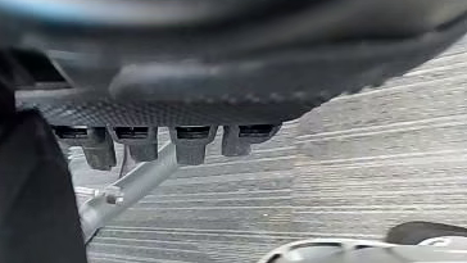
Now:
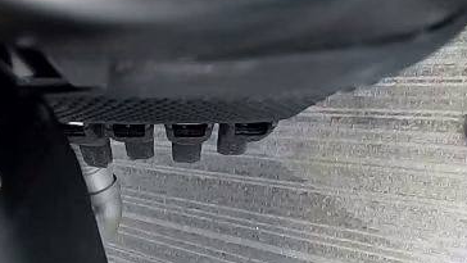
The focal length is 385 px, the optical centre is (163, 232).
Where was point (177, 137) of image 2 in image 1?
on the gripper
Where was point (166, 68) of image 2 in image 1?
on the gripper
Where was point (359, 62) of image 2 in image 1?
on the gripper
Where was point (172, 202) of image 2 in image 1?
out of view
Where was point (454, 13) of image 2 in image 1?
on the gripper
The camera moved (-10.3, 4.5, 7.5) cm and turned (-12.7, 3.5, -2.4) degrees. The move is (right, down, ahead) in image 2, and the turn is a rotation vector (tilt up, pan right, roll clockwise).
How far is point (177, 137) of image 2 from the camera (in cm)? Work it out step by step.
In image 1: it moves with the camera, so can't triangulate
Depth by eye ≈ 11.8 cm
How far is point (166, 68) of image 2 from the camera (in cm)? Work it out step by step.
In image 1: it moves with the camera, so can't triangulate
Depth by eye ≈ 5.5 cm
